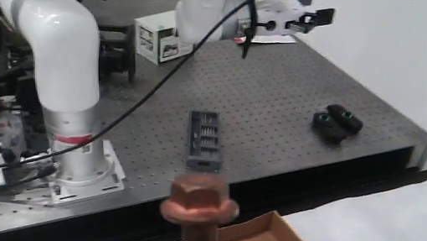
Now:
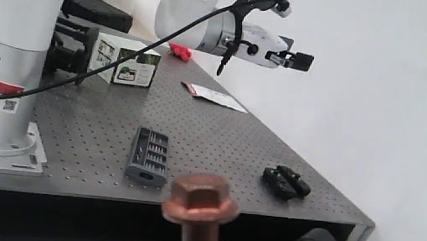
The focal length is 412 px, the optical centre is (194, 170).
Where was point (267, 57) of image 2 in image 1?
[287, 27]
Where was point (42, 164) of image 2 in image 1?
[122, 180]
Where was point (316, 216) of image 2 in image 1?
[371, 150]
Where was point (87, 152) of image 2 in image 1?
[153, 153]
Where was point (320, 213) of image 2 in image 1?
[373, 146]
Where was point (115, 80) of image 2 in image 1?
[162, 59]
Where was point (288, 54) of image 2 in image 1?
[307, 16]
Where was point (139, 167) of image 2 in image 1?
[195, 158]
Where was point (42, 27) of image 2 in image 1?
[90, 87]
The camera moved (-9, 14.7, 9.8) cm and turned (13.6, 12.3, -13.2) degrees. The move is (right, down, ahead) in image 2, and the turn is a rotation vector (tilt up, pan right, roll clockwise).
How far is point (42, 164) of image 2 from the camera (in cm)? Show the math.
Same point in image 1: (122, 180)
Lens distortion: small
Without the rotation = (122, 180) rotated by (-13.6, -12.3, 13.2) degrees = (10, 254)
Shift in y = 254 - 164 = 90 px
Pixels from centre = 254 - 170 = 84 px
Depth = (focal length * move down - pixels from centre * move ahead) / shift = (412 * 14.7 - 84 * 9.8) / 90 = (6056.4 - 823.2) / 90 = 5233.2 / 90 = 58.1 cm
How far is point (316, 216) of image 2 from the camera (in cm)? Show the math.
Same point in image 1: (371, 150)
Lens distortion: small
Without the rotation = (371, 150) rotated by (-13.6, -12.3, 13.2) degrees = (266, 276)
Shift in y = 276 - 216 = 60 px
Pixels from centre = 276 - 170 = 106 px
Depth = (focal length * move down - pixels from centre * move ahead) / shift = (412 * 14.7 - 106 * 9.8) / 60 = (6056.4 - 1038.8) / 60 = 5017.6 / 60 = 83.6 cm
